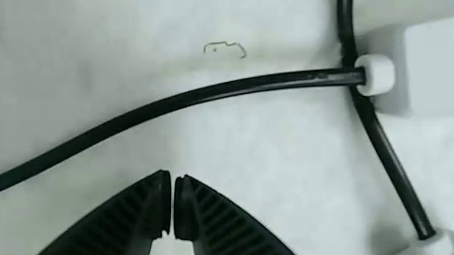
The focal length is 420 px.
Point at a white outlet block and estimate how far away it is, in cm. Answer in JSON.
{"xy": [439, 73], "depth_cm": 12.0}
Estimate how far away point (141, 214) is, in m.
0.11
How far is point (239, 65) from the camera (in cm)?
13.4
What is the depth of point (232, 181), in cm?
13.9
